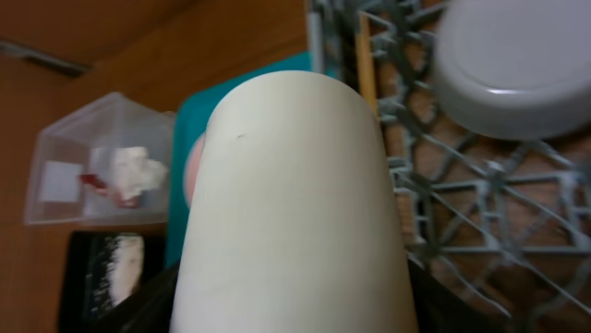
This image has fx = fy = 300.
| the spot at pixel (394, 280) camera range | 7.0 centimeters. |
| the spot at pixel (299, 166) z distance from camera | 7.4 centimeters. |
| est. distance the spot at pixel (72, 159) to the spot at pixel (299, 166) | 73.4 centimeters. |
| the spot at pixel (252, 223) camera range | 6.8 centimeters. |
